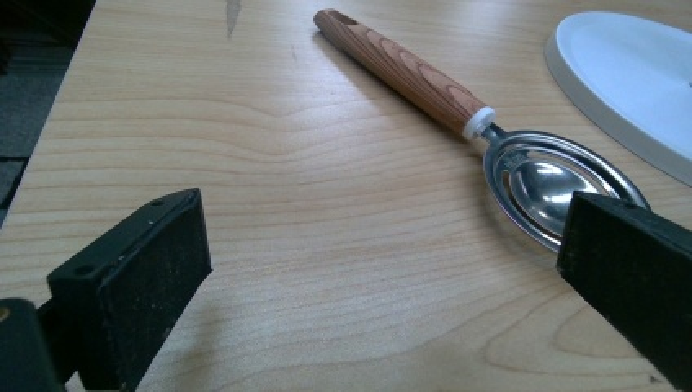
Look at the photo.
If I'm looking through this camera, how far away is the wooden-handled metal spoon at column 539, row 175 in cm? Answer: 15.5 cm.
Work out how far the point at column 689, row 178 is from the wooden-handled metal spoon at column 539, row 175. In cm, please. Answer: 10.1 cm.
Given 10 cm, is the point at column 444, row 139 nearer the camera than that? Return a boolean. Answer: False
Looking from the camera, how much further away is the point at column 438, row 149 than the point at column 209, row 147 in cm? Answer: 2.4 cm.
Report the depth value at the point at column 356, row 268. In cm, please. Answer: 12.4 cm.
